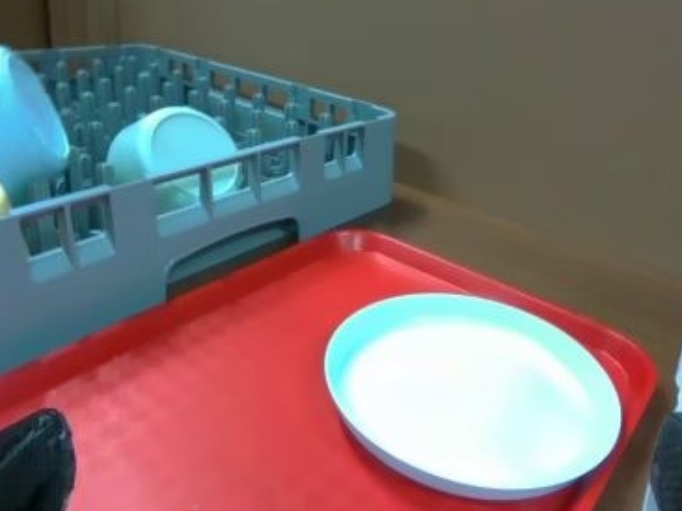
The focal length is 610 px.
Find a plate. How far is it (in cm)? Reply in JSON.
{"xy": [472, 388], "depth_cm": 39.6}
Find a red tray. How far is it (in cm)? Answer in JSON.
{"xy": [148, 428], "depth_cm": 34.3}
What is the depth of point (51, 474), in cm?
8.8
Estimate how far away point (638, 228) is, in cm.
59.3
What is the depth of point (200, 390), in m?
0.38
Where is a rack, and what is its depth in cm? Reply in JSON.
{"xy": [241, 193], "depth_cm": 50.8}
